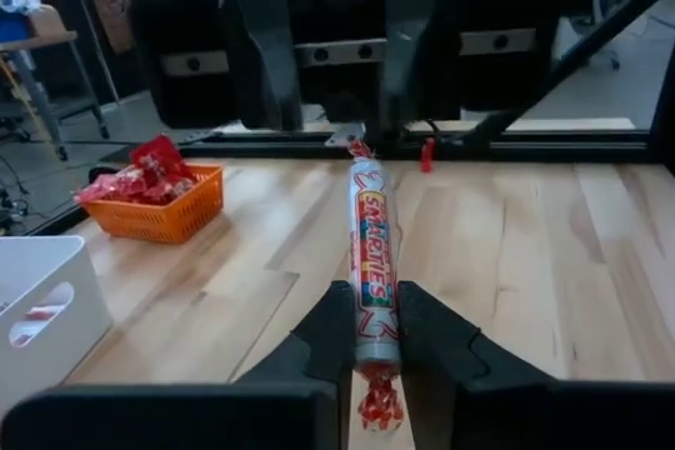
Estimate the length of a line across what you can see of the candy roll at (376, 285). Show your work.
True span ≈ 1.1 cm
Edges: (353, 287), (397, 285)
Apparent span = sqrt((397 - 353)^2 + (287 - 285)^2) = 44 px
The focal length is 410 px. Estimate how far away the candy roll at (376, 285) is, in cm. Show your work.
Distance from the camera = focal length * true span / apparent span = 410 * 1.1 / 44 = 10.3 cm
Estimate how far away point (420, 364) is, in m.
0.077
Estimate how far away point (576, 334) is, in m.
0.288
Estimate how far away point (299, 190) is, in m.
0.558
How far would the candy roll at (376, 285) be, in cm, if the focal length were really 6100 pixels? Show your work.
Distance from the camera = focal length * true span / apparent span = 6100 * 1.1 / 44 = 152.5 cm
